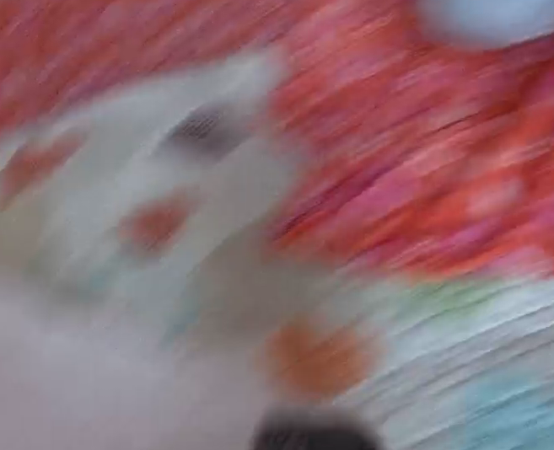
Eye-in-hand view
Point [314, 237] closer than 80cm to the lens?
Yes.
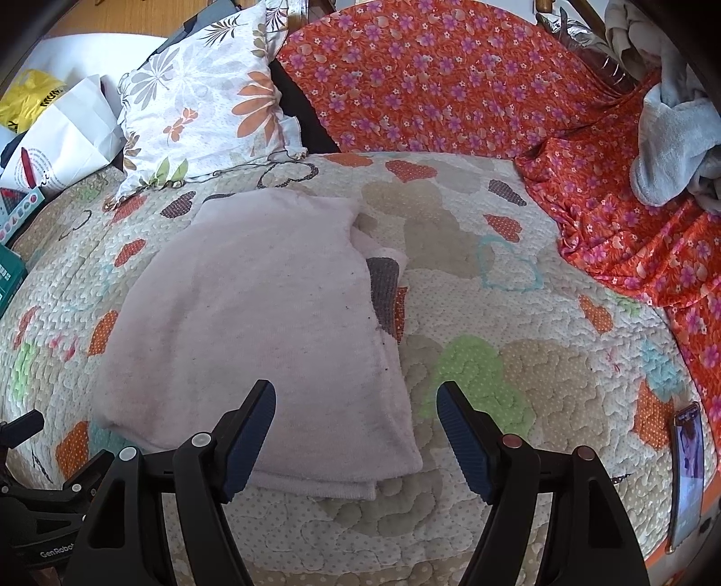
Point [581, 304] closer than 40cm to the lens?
Yes.
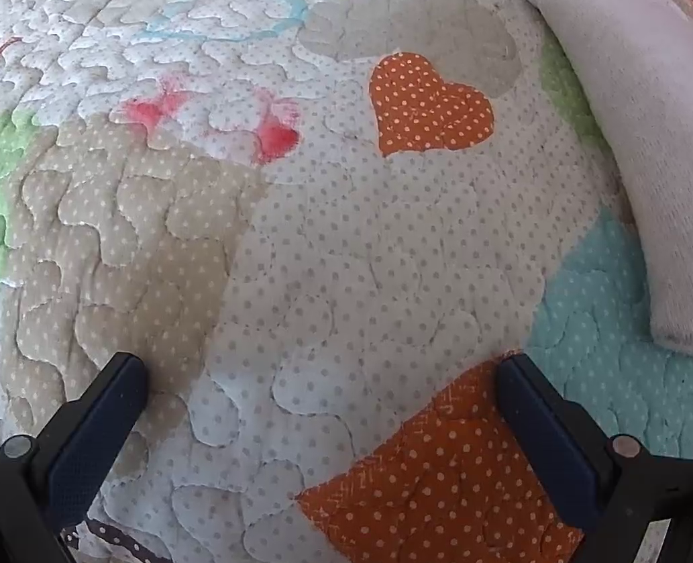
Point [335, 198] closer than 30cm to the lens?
Yes.
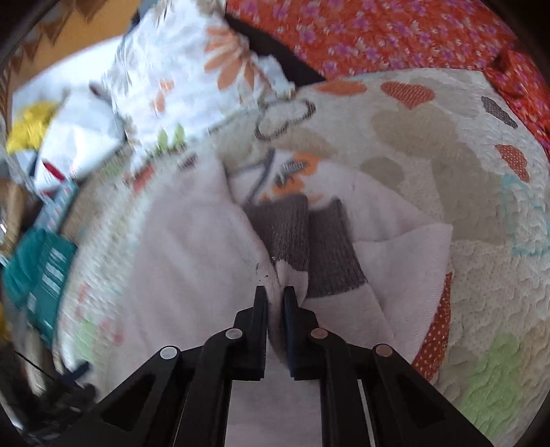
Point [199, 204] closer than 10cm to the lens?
No.
